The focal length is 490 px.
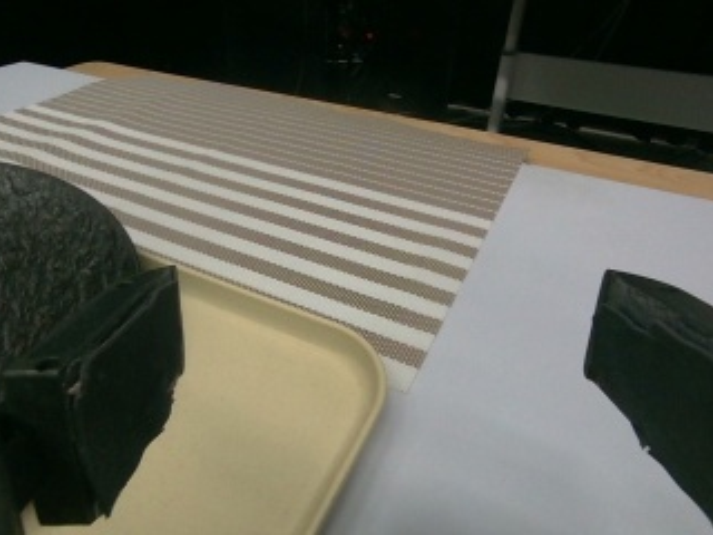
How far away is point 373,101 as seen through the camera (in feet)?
6.669

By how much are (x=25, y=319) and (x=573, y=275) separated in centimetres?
26.9

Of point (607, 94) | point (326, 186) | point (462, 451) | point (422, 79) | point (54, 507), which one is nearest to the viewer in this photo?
point (54, 507)

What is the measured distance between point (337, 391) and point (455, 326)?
0.070 metres

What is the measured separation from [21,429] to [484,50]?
176.9 centimetres

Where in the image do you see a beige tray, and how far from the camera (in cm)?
(277,377), 20.5 cm

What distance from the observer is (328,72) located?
1662 millimetres

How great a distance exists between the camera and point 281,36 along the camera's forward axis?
4.974 feet

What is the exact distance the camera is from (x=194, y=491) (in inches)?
6.50

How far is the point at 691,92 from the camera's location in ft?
4.606

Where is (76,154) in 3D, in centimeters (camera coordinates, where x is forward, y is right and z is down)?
(37.3, -22.2, -8.9)

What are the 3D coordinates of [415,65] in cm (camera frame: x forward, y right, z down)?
(173.9, 21.0, -72.2)

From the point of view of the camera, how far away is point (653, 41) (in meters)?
1.475

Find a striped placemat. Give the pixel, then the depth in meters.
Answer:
[310,177], 0.352 meters

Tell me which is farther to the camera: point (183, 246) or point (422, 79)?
point (422, 79)

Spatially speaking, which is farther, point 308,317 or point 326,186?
point 326,186

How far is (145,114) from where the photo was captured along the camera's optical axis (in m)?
0.441

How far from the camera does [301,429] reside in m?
0.186

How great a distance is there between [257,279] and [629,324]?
202 millimetres
